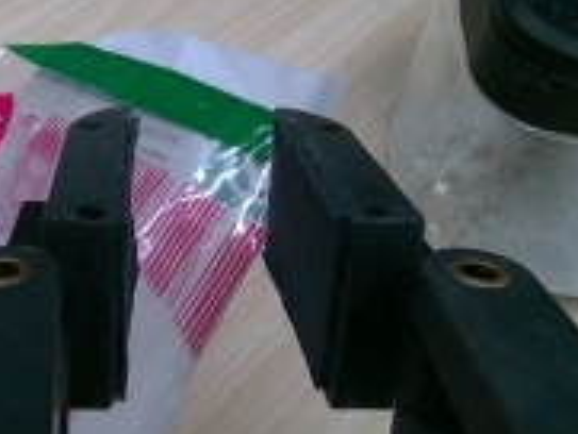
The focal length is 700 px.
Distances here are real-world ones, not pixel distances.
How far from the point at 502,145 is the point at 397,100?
2.63 inches

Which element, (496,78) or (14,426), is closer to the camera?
(14,426)

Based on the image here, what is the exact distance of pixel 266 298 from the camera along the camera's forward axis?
198 millimetres

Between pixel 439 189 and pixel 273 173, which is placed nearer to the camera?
pixel 273 173

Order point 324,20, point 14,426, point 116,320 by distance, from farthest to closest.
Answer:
point 324,20
point 116,320
point 14,426

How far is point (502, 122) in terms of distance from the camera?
0.538ft

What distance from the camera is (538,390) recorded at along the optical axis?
0.06 m

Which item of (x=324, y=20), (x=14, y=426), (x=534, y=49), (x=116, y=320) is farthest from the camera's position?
(x=324, y=20)

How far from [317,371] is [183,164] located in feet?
0.20

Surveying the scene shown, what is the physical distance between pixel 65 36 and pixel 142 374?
0.16 metres

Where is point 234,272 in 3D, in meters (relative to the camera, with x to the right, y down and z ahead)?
(-0.010, 0.010, 0.129)

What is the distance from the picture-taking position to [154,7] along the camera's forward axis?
261 mm

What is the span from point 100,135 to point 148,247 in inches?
1.45

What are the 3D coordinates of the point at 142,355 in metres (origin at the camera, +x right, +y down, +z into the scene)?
(-0.027, 0.025, 0.124)

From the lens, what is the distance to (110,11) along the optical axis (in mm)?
256

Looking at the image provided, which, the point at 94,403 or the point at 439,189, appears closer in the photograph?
the point at 94,403

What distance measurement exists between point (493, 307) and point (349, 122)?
0.17 metres

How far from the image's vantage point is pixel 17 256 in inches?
2.86

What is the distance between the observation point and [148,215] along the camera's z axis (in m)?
0.13

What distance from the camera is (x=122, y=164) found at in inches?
3.62

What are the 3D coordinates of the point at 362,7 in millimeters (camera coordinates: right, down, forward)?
(28, -83, 280)

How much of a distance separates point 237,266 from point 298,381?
0.221 ft

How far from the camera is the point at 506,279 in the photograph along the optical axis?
0.259 feet
